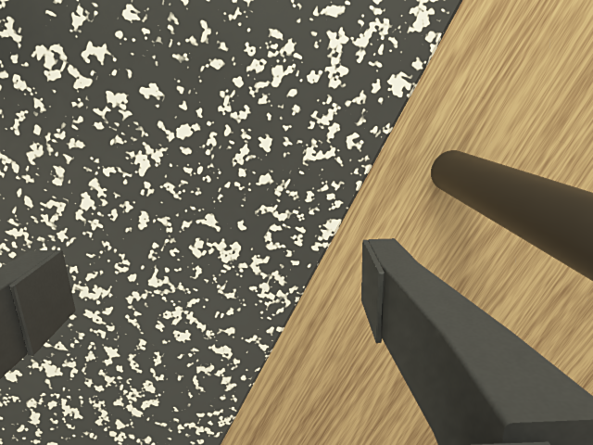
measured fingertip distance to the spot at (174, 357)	15.5cm
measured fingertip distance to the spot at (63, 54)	16.1cm
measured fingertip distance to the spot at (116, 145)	13.0cm
